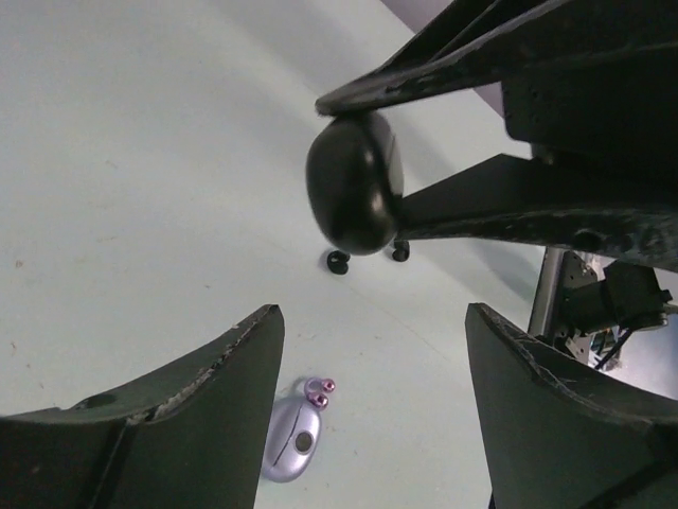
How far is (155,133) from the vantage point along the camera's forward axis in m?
0.421

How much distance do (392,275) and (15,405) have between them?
12.95 inches

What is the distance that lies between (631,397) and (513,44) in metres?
0.093

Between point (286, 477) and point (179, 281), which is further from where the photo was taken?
point (179, 281)

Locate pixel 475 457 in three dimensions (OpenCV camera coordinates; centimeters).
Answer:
(13.9, 20.8, 45.4)

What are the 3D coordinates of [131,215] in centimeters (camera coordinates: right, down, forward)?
(-16.7, -3.1, 38.4)

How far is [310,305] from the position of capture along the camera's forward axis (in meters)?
0.429

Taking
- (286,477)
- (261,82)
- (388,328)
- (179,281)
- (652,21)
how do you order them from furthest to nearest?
(261,82)
(388,328)
(179,281)
(286,477)
(652,21)

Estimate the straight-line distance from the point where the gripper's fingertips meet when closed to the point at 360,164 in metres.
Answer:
0.051

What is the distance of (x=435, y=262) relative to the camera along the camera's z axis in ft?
1.731

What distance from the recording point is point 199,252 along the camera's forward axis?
39.9cm

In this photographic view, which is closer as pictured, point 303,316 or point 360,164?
point 360,164

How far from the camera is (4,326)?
31.8 cm

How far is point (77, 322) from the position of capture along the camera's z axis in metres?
0.338

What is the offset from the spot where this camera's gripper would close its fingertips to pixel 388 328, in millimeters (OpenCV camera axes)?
(39, 56, 313)

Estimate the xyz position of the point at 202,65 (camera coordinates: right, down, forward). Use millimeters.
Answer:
(-137, -192, 473)

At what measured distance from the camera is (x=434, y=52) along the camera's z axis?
15.7 cm

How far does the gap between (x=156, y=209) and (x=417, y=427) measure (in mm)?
310

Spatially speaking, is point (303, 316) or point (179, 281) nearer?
point (179, 281)

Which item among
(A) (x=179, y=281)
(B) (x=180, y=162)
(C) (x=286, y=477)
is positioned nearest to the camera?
(C) (x=286, y=477)

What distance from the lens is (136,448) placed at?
0.213 ft

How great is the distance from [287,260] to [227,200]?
0.077m

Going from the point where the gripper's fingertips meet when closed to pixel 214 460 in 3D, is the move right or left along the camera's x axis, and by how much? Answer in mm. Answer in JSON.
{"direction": "left", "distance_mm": 37}

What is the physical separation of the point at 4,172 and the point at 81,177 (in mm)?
47

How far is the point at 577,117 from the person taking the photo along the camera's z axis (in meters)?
0.151

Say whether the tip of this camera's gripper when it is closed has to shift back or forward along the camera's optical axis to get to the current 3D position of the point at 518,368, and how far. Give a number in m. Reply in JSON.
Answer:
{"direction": "back", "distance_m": 0.058}

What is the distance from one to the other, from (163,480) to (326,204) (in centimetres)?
7.7
